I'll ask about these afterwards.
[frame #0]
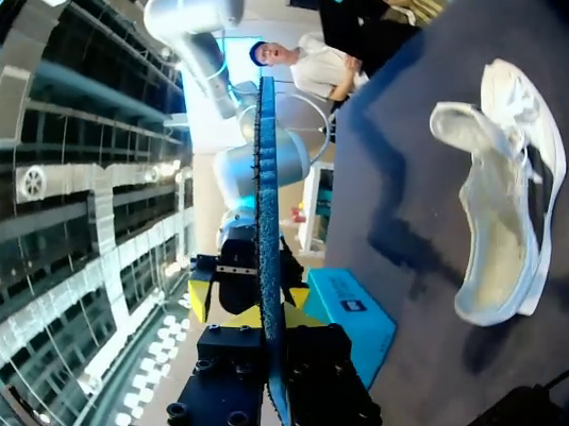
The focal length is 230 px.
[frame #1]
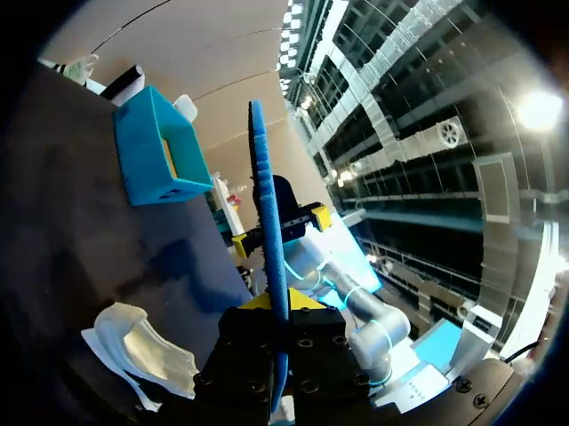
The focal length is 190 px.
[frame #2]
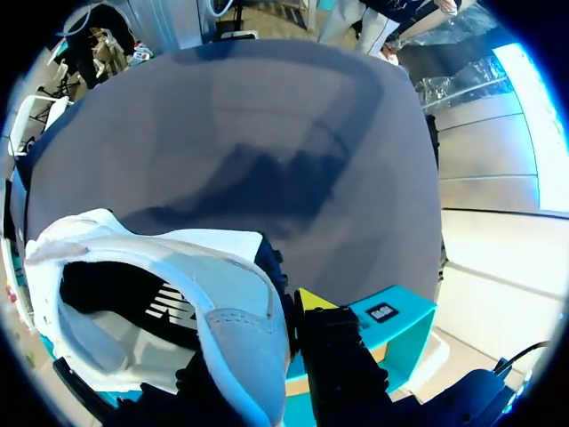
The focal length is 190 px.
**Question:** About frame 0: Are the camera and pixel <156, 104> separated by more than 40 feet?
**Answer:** no

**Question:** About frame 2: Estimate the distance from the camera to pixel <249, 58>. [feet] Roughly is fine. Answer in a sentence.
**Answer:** That's 1 foot.

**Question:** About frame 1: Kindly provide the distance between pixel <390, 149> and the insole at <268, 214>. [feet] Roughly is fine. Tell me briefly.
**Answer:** Estimated: 16 feet.

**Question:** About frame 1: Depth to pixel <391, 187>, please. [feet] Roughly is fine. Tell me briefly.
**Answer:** Looks like 16 feet.

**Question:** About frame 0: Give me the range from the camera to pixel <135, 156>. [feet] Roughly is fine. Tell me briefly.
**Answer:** 15 feet, roughly.

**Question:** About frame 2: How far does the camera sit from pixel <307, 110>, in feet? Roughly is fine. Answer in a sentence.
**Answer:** The camera is 1 foot from pixel <307, 110>.

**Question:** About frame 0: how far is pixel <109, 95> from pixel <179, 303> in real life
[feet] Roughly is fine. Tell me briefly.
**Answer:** Close to 20 feet.

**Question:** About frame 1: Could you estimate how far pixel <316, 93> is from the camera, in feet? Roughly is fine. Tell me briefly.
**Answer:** Somewhere near 18 feet.

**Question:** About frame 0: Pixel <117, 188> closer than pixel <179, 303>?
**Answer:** yes

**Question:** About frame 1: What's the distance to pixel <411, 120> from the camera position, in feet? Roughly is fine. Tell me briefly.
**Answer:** 11 feet or so.

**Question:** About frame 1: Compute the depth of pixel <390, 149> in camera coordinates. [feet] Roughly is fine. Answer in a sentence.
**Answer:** Pixel <390, 149> sits about 13 feet away.

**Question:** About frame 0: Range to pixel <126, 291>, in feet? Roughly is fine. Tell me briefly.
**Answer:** 14 feet or so.

